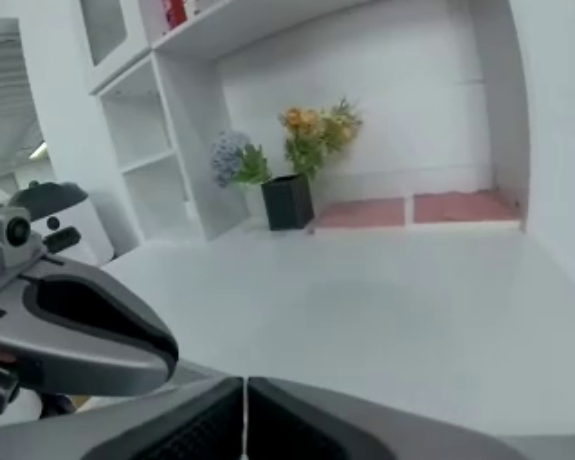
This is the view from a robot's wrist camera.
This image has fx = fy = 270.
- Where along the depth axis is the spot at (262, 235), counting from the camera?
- approximately 65.2 centimeters
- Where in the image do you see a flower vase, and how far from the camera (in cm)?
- (289, 201), 61.3 centimeters
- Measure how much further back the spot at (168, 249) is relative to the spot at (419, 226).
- approximately 19.6 centimeters
